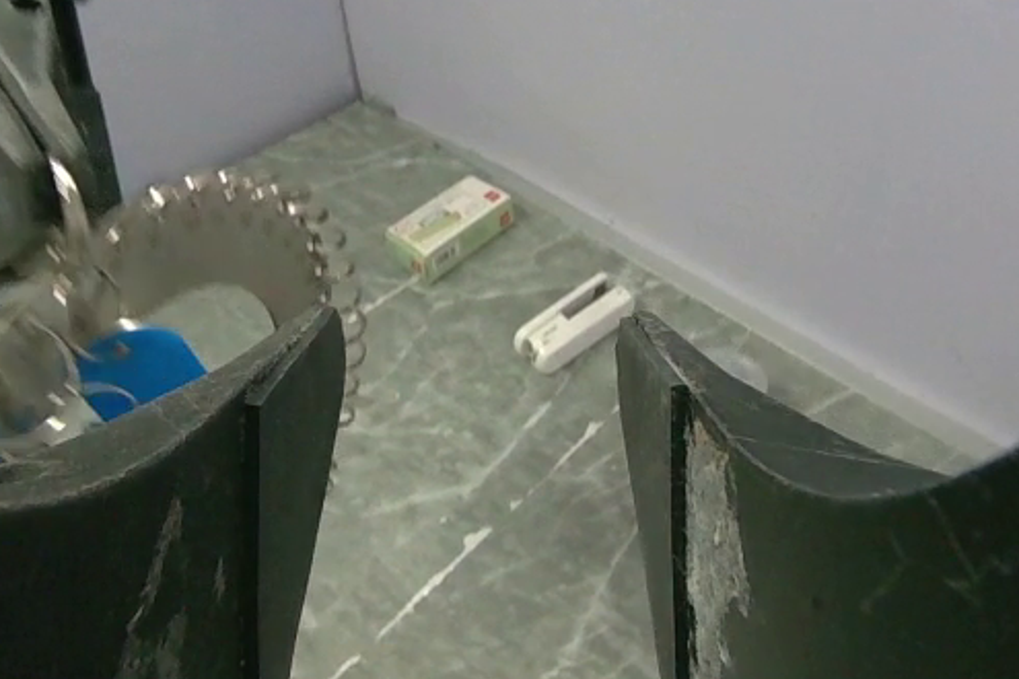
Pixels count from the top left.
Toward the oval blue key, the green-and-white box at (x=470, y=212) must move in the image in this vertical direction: down.
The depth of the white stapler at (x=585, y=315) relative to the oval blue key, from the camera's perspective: farther.
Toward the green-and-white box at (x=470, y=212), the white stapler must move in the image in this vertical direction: up.
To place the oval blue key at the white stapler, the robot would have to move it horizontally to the right in the image.
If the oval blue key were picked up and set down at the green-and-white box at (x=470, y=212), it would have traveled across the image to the right.
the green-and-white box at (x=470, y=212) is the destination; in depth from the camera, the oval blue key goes farther
